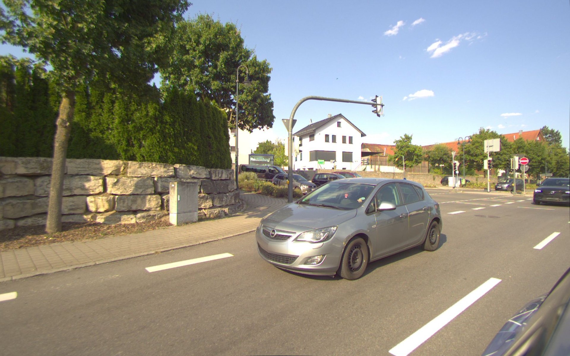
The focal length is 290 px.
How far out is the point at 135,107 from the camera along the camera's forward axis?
922cm

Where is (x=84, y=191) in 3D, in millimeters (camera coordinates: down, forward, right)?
(447, 7955, -5310)

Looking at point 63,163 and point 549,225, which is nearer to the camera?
point 63,163

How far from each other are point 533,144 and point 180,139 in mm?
56319

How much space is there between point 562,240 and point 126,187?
11.2 meters

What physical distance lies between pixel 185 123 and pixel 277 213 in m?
6.63

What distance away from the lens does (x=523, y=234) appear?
776 centimetres

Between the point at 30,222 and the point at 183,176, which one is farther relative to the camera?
the point at 183,176

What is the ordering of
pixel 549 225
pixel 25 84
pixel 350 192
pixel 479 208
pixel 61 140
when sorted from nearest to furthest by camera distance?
pixel 350 192, pixel 61 140, pixel 25 84, pixel 549 225, pixel 479 208

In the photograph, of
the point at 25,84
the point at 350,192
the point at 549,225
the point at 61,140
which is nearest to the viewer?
the point at 350,192

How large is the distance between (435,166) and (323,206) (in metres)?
64.2

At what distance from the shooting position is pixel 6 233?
245 inches

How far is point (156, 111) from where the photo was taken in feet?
31.2

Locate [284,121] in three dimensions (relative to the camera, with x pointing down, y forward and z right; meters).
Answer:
(-2.68, 15.33, 0.18)

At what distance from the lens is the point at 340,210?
4.54 m

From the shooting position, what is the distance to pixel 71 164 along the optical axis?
811 cm

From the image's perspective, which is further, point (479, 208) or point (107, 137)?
point (479, 208)

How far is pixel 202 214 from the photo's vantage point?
965 cm

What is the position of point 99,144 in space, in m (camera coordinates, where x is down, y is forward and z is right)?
(-0.85, 8.73, -5.37)

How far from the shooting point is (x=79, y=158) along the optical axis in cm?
839

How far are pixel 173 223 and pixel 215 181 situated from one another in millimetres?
2696

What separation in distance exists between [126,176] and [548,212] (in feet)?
55.2

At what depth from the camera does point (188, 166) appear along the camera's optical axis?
986 cm
